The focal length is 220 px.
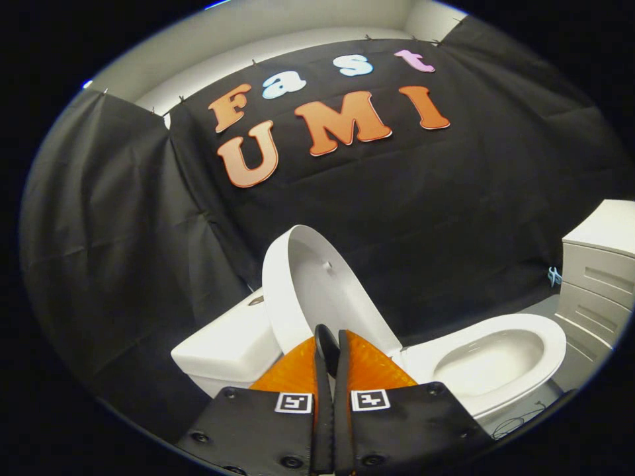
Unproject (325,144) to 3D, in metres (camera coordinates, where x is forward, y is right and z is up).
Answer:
(0.853, 0.029, 0.462)

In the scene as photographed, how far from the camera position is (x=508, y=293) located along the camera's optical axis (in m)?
0.803

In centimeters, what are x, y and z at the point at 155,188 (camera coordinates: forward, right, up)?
(87.6, -85.9, 30.8)

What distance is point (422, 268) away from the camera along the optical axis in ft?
2.882

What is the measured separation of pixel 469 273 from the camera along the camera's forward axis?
2.745 feet

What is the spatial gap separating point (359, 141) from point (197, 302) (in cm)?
113.0

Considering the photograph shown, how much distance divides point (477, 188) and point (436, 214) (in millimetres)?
266

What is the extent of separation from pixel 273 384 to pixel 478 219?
104.7cm

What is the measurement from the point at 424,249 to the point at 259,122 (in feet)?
3.382

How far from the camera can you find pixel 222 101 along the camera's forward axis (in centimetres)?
90.2

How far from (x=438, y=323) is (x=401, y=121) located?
114.3cm

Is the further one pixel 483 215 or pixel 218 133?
pixel 218 133

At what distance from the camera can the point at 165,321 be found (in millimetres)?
744

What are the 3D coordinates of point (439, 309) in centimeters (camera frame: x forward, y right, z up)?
(90.0, 60.1, -40.3)

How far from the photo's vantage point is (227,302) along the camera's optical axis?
3.301 ft

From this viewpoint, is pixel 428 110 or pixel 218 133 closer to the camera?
pixel 428 110

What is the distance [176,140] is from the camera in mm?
966

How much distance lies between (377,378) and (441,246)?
921mm

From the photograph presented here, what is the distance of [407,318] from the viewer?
37.08 inches

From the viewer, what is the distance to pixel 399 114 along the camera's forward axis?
0.772 meters
